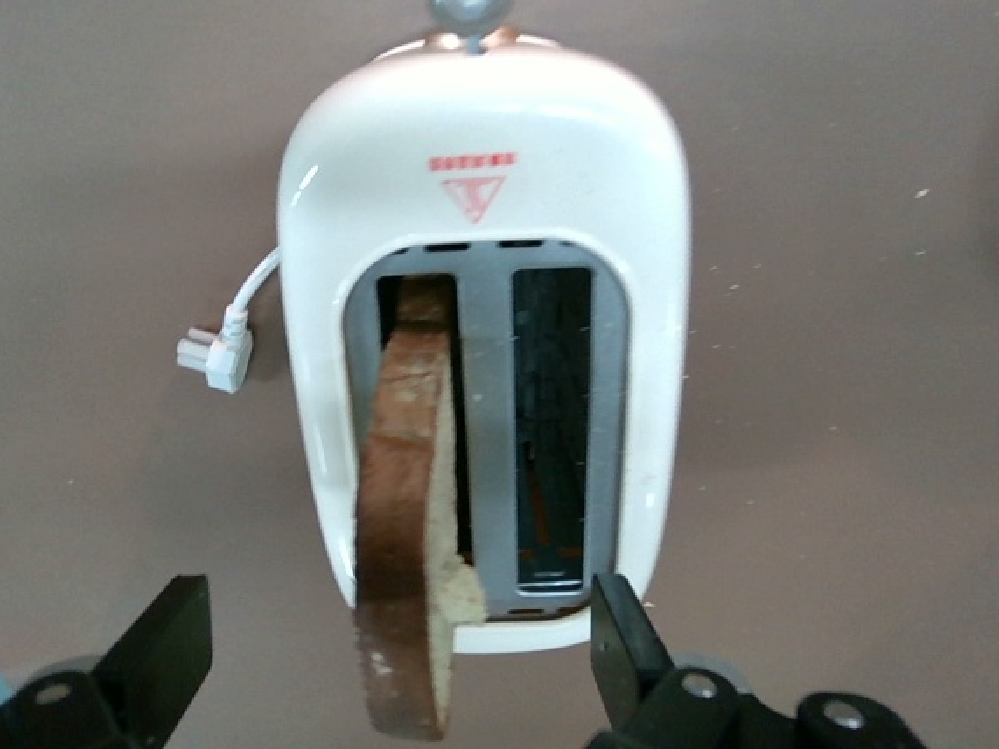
[request] Tell me whether the slice is above or below the gripper axis in the wrist view, and how far. In cm, please.
[reply] Up: 0.4 cm.
[request] Give me the range from the camera to the slice. In cm, please.
[reply] Approx. 15.7 cm.
[request] Which way is the slice from the fingertips, left or right, and how far? In cm, please.
[reply] Right: 0.4 cm.
